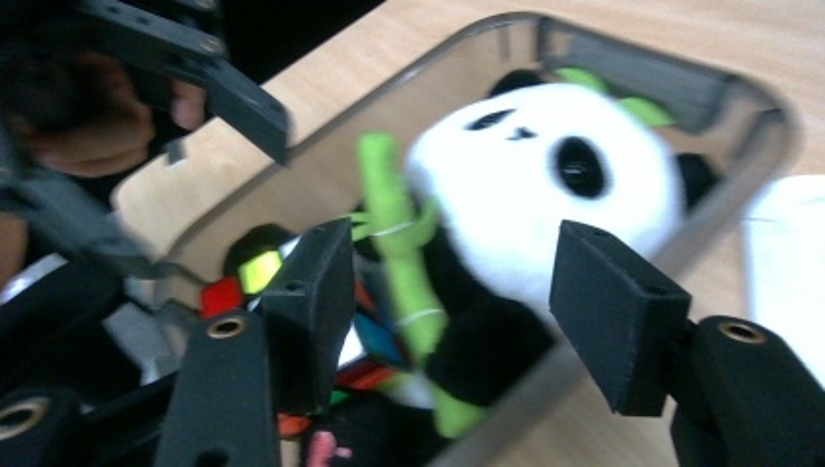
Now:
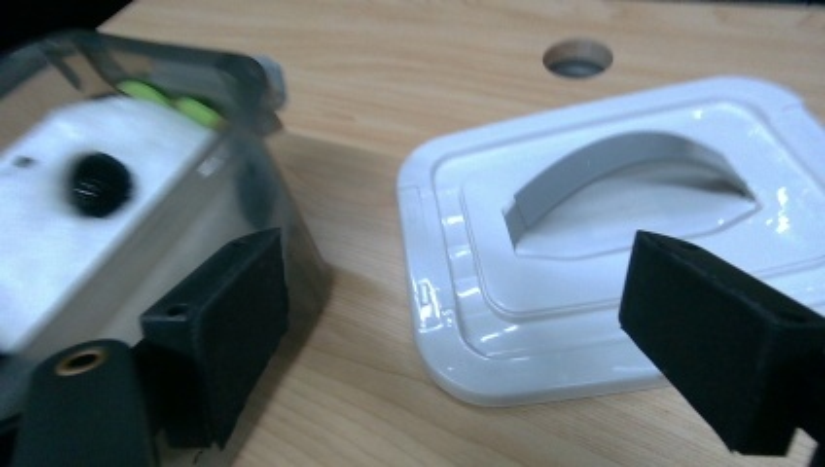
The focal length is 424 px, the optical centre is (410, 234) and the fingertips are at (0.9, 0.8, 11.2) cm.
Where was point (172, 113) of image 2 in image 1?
[621, 108]
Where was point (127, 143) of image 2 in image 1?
[605, 132]
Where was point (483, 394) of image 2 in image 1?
out of view
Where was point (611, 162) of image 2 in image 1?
out of view
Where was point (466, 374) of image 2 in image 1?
out of view
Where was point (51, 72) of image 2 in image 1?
[489, 41]
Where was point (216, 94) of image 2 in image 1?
[681, 102]
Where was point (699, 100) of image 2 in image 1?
out of view
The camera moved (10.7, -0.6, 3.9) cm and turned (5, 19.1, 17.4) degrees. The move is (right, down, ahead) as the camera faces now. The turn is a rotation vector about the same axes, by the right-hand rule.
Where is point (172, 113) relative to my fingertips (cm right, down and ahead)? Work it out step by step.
Match in image 1: (621, 108)
Lens distortion: small
Without the rotation = (621, 108) rotated by (-5, -19.1, -17.4) degrees = (428, 125)
Shift in x = 428 - 172 = 256 px
Pixels from centre = 428 - 410 = 18 px
Depth = (focal length * move right - pixels from centre * move ahead) / shift = (424 * 10.7 - 18 * 3.9) / 256 = (4536.8 - 70.2) / 256 = 4466.6 / 256 = 17.4 cm
Right of the camera = (x - centre x) * depth / focal length = (172 - 410) * 17.4 / 424 = -9.8 cm
Down from the camera = (y - centre y) * depth / focal length = (113 - 234) * 17.4 / 424 = -5.0 cm
From the fingertips = (right, down, depth) - fingertips = (-9.8, -5.0, 17.4) - (0.9, 0.8, 11.2) = (-10.7, -5.8, 6.2) cm
Between the fingers? no
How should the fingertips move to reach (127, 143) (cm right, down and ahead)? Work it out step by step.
Match in image 1: (605, 132)
Lens distortion: small
Without the rotation = (605, 132) rotated by (-5, -19.1, -17.4) degrees = (422, 148)
Shift in x = 422 - 127 = 295 px
Pixels from centre = 422 - 410 = 12 px
Depth = (focal length * move right - pixels from centre * move ahead) / shift = (424 * 10.7 - 12 * 3.9) / 295 = (4536.8 - 46.8) / 295 = 4490 / 295 = 15.2 cm
Right of the camera: about -10.3 cm
Down from the camera: about -3.3 cm
From the fingertips = (right, down, depth) - fingertips = (-10.3, -3.3, 15.2) - (0.9, 0.8, 11.2) = (-11.2, -4.1, 4.0) cm
Between the fingers? no
